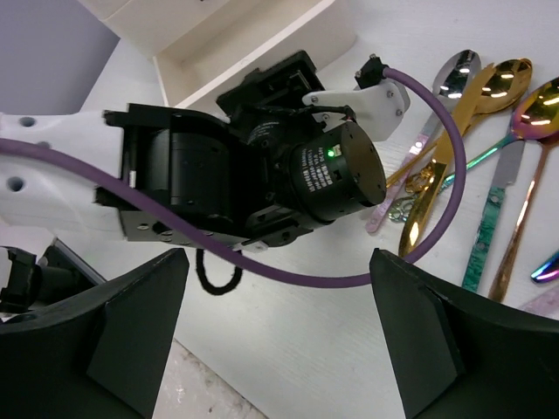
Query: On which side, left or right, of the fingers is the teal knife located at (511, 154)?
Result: right
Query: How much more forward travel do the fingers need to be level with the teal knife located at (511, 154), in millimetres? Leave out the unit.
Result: 167
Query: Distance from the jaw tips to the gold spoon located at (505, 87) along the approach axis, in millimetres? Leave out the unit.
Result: 217
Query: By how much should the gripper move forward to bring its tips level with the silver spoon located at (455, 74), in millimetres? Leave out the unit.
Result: 250
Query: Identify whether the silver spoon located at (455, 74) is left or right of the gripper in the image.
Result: right
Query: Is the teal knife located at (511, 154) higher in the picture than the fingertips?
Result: yes
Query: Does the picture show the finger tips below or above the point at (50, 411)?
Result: above
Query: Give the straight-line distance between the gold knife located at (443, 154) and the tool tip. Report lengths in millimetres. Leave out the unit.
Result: 262
